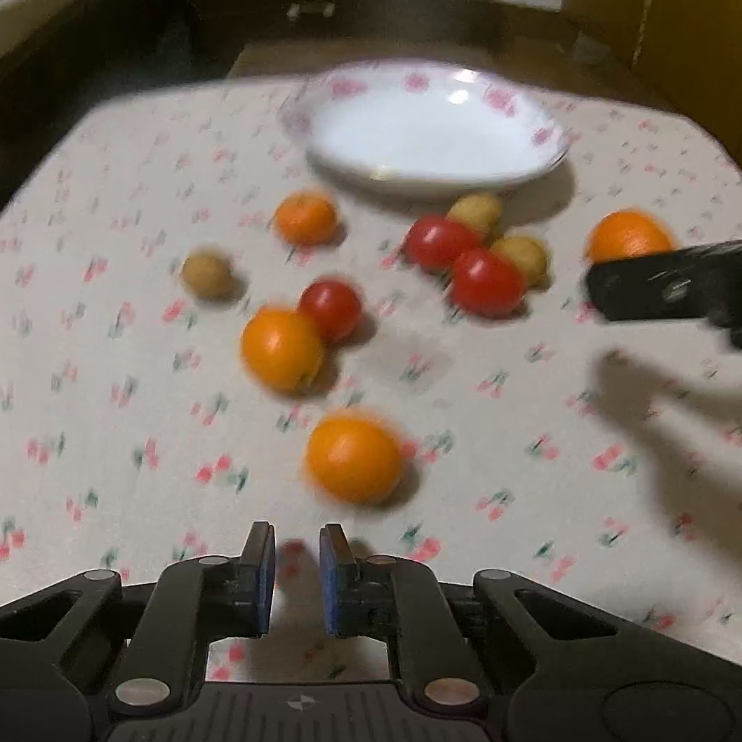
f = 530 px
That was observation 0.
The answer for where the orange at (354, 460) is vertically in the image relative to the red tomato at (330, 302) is down.
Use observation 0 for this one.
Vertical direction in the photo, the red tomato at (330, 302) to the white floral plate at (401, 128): up.
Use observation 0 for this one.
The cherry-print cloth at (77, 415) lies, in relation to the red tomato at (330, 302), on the left side of it in the image.
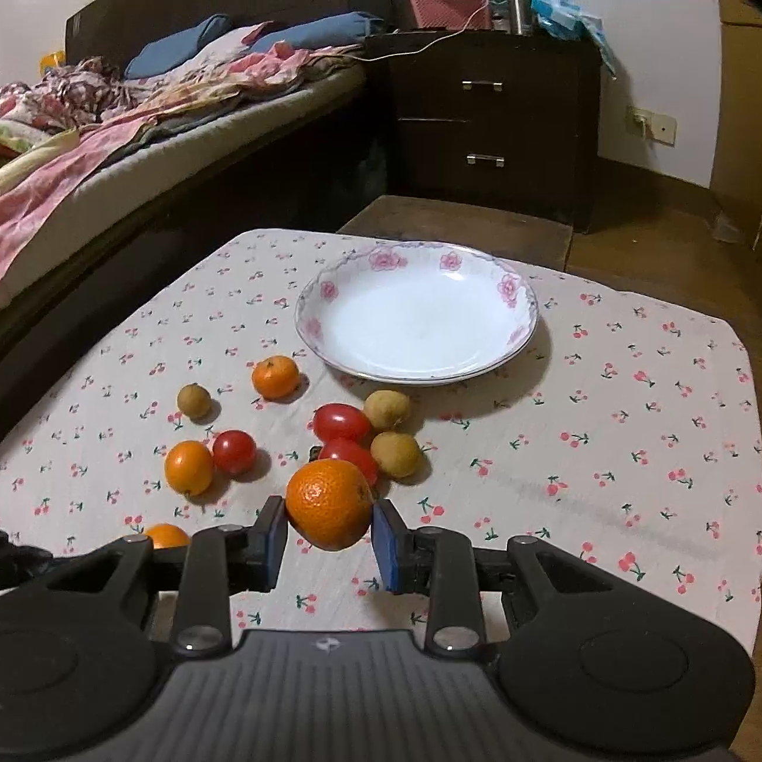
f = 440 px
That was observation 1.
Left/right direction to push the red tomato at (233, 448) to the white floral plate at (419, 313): right.
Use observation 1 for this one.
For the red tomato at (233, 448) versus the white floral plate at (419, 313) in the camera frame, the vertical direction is down.
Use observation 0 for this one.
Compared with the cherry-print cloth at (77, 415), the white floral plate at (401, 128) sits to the right in the photo.
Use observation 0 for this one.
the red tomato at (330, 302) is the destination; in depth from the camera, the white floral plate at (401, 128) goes closer
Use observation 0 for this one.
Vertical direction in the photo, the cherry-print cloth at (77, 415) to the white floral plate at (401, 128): up.
